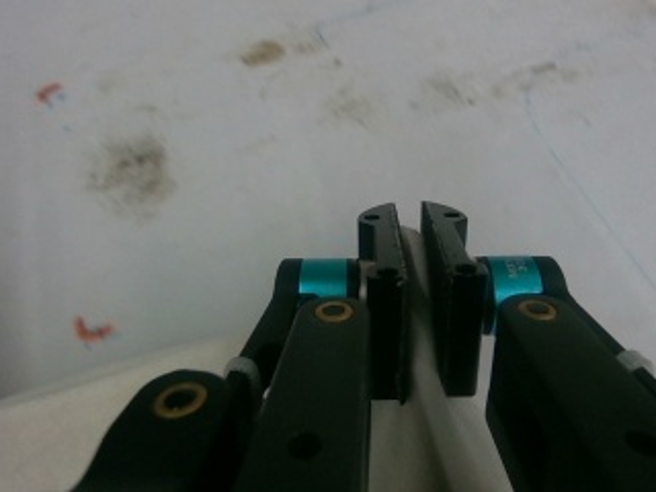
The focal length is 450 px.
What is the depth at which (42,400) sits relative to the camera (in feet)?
0.346

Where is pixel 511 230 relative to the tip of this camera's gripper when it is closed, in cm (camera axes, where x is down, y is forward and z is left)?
(-1.1, 2.2, -3.9)

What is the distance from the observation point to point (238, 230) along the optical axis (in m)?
0.141

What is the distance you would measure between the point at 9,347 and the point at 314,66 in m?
0.133

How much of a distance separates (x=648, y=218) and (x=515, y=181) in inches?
1.67

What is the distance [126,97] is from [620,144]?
0.177m

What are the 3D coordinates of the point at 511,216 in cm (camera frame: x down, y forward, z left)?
(-0.9, 13.6, -5.8)

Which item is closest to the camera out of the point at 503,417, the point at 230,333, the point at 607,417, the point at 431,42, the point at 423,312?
the point at 607,417

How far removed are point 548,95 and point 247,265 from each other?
12.2cm

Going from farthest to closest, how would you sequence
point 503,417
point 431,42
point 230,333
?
point 431,42 > point 230,333 > point 503,417

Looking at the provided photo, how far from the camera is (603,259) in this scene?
0.127 meters

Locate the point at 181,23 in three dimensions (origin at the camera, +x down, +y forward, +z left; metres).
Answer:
(-0.091, 0.186, 0.059)

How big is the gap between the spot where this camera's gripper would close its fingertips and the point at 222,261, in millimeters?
56

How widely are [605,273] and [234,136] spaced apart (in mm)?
127

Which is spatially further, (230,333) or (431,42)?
(431,42)

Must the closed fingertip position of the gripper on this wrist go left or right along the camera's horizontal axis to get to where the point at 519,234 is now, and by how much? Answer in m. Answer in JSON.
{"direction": "right", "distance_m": 0.041}

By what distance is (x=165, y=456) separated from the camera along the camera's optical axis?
2.03 inches

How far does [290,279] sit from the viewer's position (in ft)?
0.289

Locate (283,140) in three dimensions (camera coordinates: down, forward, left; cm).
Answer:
(-3.6, 15.5, 1.5)

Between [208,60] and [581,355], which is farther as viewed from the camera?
[208,60]

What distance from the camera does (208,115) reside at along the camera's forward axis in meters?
0.163

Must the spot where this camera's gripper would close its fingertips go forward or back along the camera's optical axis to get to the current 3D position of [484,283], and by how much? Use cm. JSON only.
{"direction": "back", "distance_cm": 3.4}

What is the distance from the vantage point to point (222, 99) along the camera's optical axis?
166mm

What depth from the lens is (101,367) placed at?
12.2 centimetres

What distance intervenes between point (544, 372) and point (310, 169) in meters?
0.107

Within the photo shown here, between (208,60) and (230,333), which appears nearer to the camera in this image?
(230,333)

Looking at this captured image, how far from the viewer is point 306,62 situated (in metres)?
0.171
